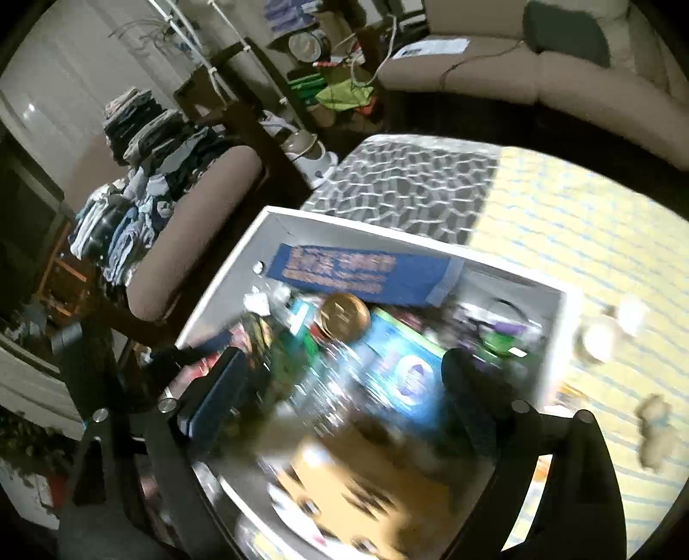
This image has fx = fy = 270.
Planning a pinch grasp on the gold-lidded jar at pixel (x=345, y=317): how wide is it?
The estimated width of the gold-lidded jar at pixel (x=345, y=317) is 48mm.
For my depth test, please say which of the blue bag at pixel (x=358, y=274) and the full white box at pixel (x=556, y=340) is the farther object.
Seen from the camera, of the blue bag at pixel (x=358, y=274) and the full white box at pixel (x=556, y=340) the further one is the blue bag.
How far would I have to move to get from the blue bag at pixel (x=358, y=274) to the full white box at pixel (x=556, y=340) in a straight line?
The distance separating the blue bag at pixel (x=358, y=274) and the full white box at pixel (x=556, y=340) is roughly 197mm.
